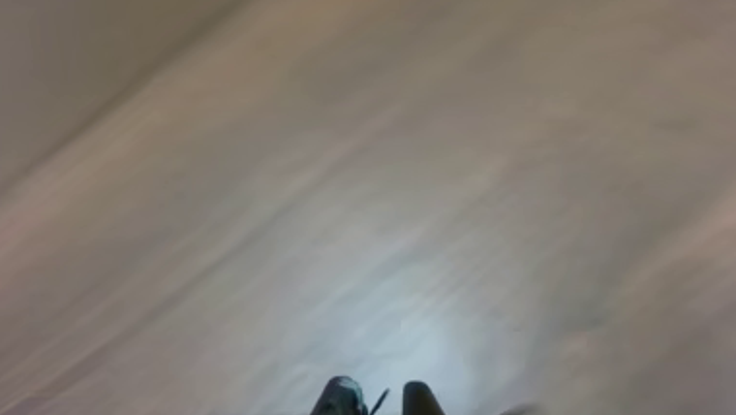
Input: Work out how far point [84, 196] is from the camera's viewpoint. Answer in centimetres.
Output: Approx. 51.8 cm
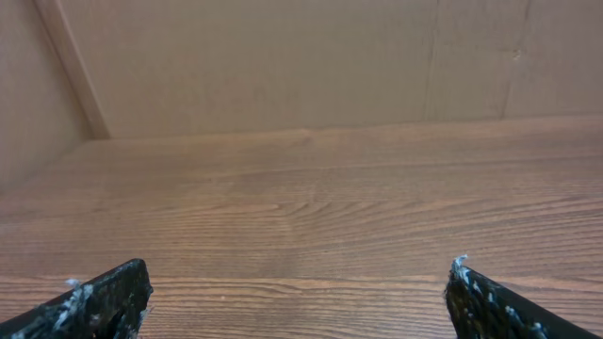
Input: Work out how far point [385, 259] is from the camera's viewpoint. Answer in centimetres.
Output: Approx. 31.2 cm
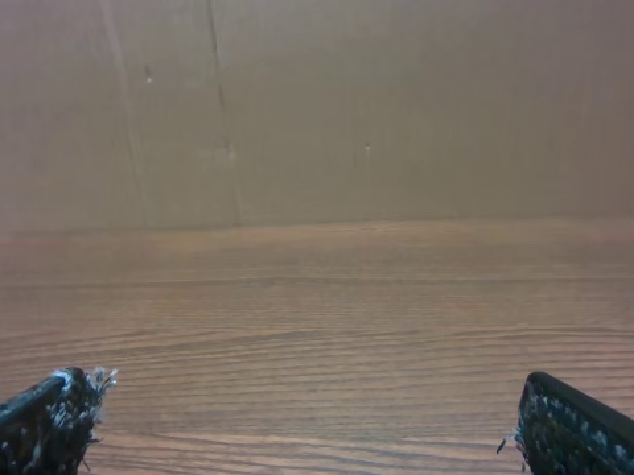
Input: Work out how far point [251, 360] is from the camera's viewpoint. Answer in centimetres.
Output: Approx. 38.1 cm
